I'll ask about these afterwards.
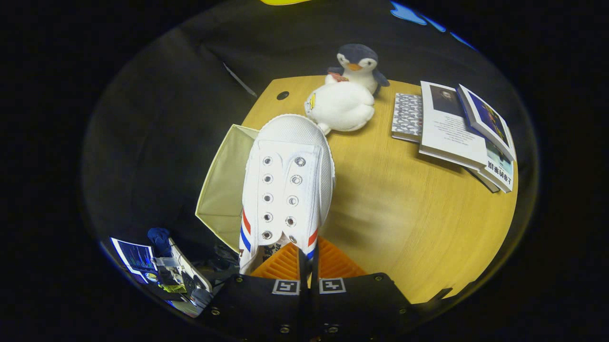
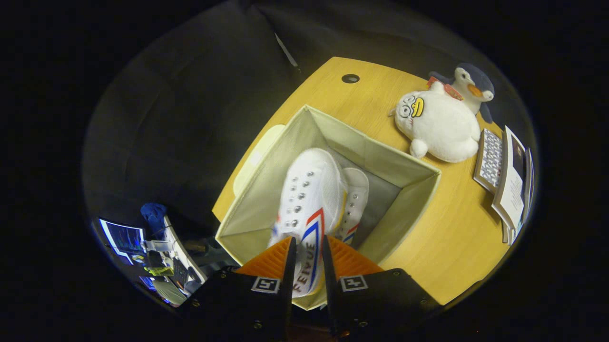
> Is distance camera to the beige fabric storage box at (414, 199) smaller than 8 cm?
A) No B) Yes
A
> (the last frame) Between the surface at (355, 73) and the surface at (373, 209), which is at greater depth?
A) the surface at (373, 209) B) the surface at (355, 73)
B
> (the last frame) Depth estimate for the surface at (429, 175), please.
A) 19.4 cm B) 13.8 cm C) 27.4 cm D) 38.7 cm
B
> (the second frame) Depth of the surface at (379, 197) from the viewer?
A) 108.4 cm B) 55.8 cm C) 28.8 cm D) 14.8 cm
C
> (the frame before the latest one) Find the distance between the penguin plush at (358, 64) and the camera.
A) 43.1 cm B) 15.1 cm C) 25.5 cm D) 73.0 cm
C
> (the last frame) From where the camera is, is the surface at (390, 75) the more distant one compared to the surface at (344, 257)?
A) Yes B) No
A
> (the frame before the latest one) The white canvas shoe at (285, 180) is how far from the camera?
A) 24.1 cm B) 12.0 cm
B
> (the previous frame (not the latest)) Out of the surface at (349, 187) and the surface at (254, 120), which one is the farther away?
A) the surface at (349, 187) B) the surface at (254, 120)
B
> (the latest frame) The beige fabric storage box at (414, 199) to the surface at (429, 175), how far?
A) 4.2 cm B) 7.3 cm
A
